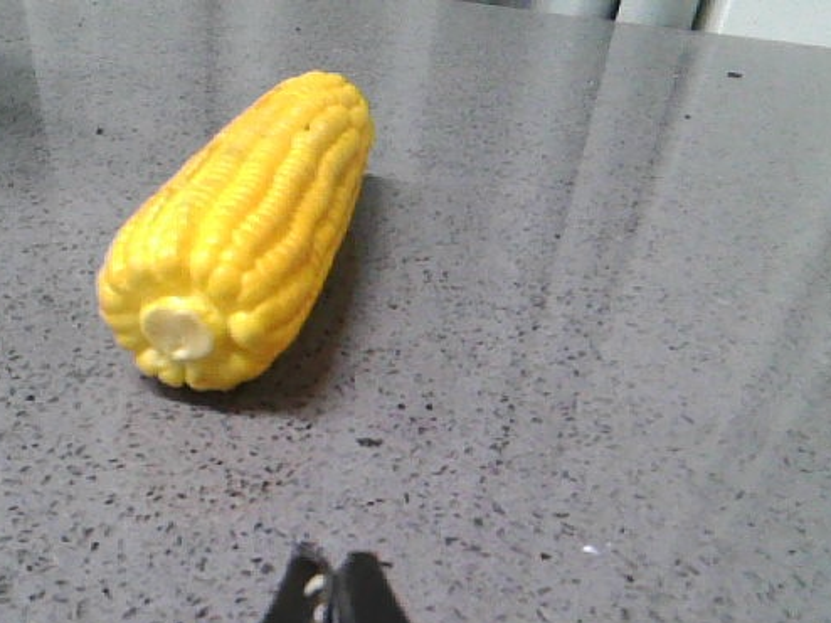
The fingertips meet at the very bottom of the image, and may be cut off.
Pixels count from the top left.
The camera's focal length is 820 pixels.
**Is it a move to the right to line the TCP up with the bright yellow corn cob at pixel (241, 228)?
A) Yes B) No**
B)

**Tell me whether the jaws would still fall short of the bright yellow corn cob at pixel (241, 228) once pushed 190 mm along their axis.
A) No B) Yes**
A)

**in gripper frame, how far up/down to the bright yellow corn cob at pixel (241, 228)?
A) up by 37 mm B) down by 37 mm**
A)

